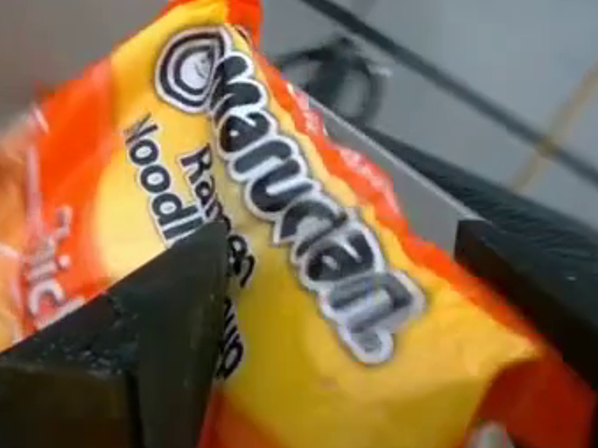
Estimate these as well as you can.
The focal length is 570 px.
- vertical TCP jog to the orange noodle packet @ column 247, row 231 in wrist frame: Up: 1 cm.
- the orange noodle packet @ column 247, row 231 left-right relation to gripper: Left.
